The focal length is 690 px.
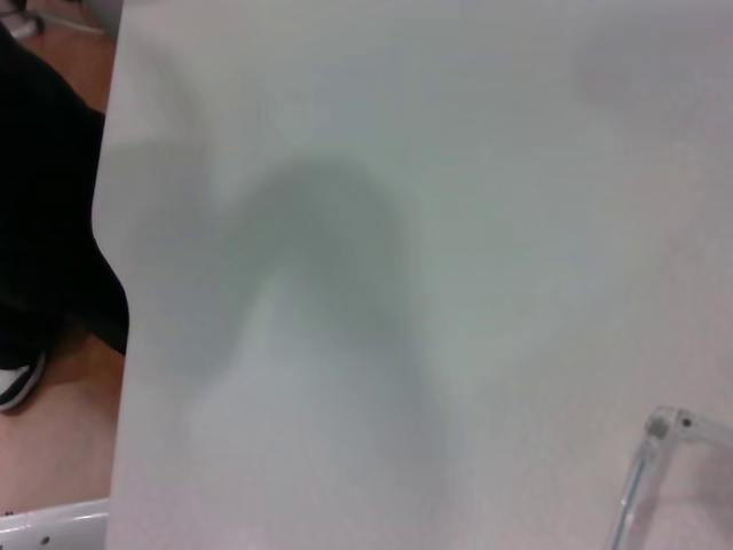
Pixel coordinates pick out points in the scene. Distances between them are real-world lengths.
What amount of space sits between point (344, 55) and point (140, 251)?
0.414 feet

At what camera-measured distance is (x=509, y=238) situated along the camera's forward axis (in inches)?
10.35

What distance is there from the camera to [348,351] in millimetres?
251

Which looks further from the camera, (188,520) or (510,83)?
(510,83)

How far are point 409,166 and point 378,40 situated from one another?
7.2 cm

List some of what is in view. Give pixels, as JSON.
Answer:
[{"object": "glasses", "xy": [665, 450]}]

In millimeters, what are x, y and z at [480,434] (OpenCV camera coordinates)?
(35, 53, 231)

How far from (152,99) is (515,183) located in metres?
0.171

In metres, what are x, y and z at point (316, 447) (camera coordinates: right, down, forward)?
(-0.020, 0.058, 0.237)

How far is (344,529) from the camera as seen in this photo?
0.224 meters

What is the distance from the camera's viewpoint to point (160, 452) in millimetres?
244

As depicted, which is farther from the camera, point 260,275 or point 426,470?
point 260,275

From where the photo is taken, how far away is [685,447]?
22.1cm

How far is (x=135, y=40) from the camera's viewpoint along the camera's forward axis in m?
0.342

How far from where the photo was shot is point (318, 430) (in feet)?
0.784

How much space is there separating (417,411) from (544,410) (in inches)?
1.66

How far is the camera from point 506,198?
27.1cm
